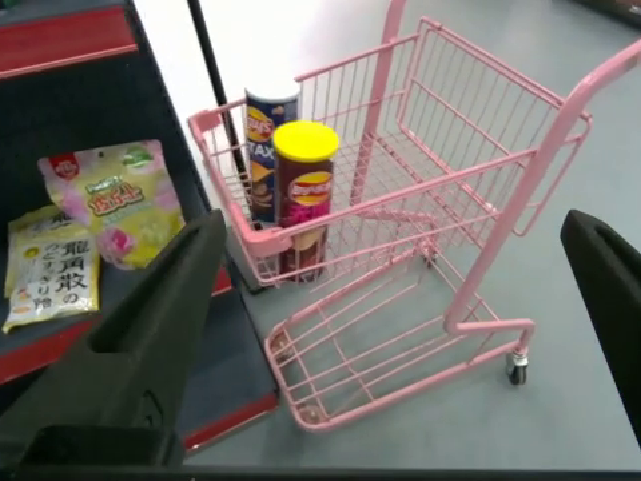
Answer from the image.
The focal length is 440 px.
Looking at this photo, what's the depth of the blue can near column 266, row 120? approximately 56.3 cm
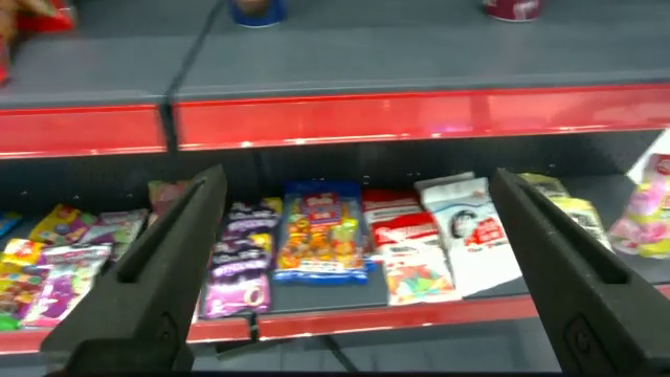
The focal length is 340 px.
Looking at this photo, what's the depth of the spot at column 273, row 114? approximately 28.4 cm
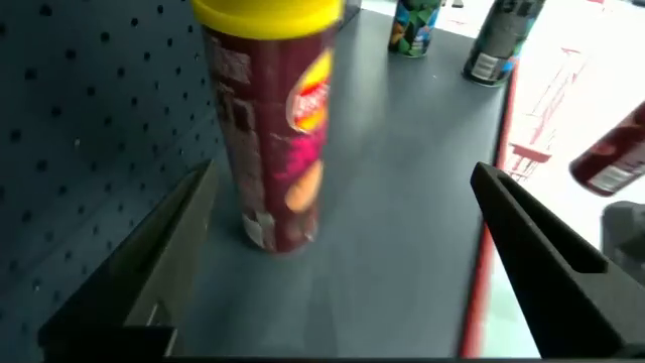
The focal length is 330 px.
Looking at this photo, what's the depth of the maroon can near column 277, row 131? approximately 23.3 cm
